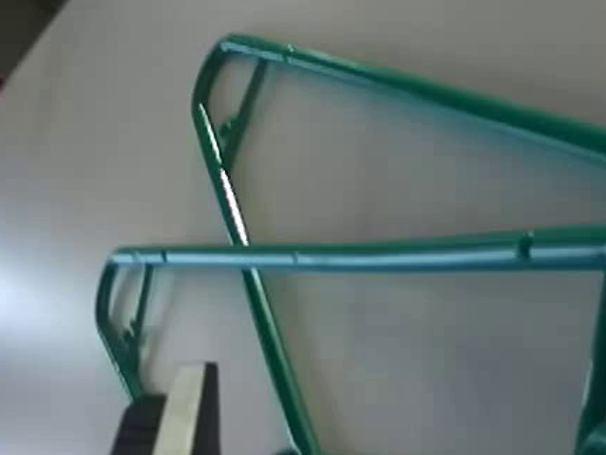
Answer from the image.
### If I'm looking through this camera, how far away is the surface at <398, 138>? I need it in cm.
About 31.7 centimeters.

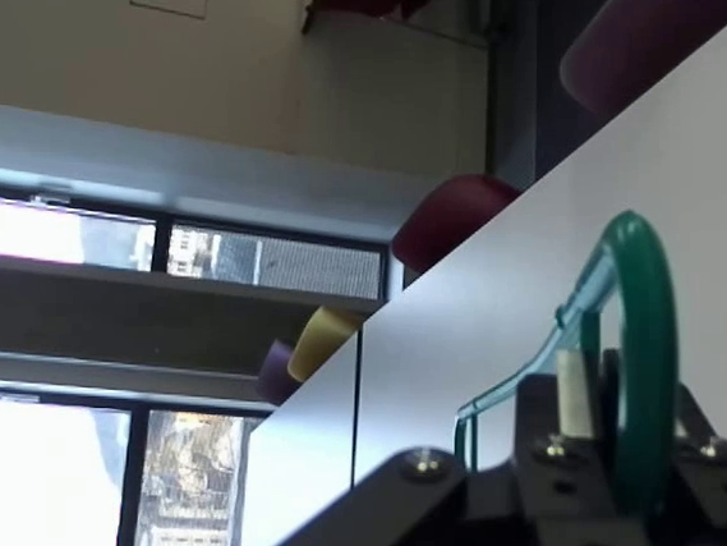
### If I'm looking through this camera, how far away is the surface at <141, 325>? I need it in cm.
About 334.2 centimeters.

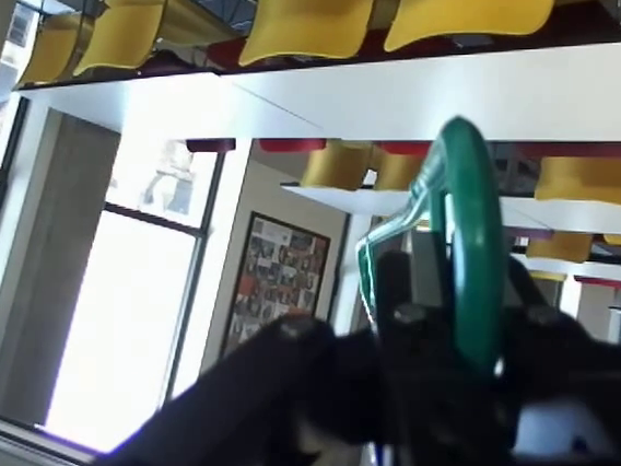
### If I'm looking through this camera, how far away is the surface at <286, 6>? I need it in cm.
About 228.0 centimeters.

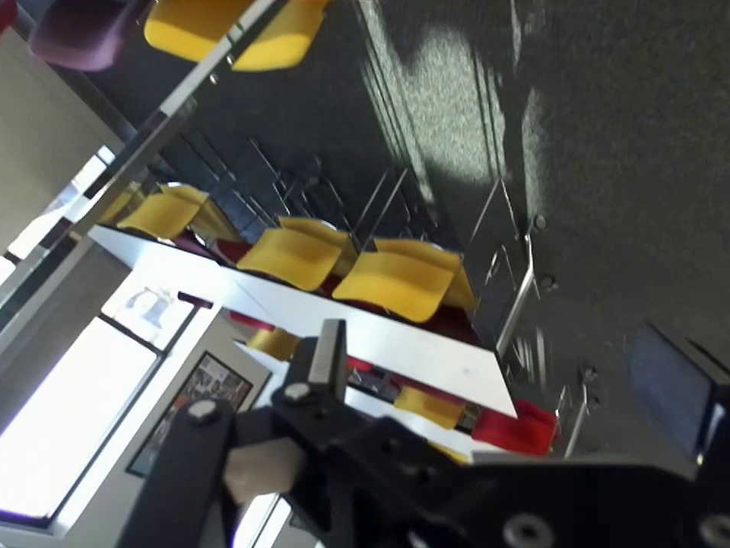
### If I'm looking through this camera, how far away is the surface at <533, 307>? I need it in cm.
About 307.0 centimeters.

